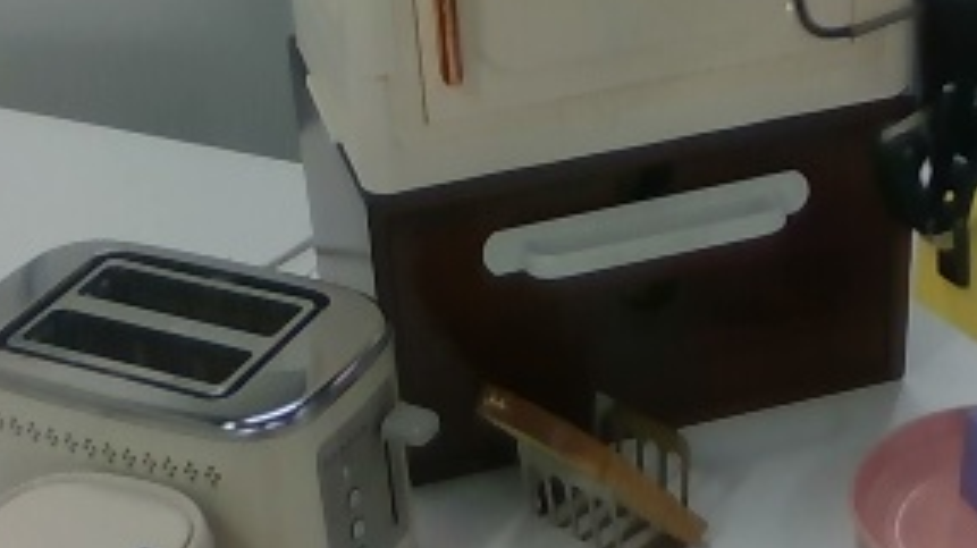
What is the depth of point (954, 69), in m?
1.03
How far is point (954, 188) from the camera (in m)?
1.08
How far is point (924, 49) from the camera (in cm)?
104.9
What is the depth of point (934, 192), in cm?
109.6
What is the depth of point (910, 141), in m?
1.05
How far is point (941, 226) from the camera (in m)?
1.09
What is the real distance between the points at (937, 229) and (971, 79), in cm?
9.3
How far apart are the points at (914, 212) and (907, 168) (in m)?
0.03
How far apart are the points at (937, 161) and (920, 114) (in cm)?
3.9
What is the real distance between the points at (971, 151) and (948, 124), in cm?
2.1
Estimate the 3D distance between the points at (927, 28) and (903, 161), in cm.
6.7
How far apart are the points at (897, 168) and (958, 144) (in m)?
0.04
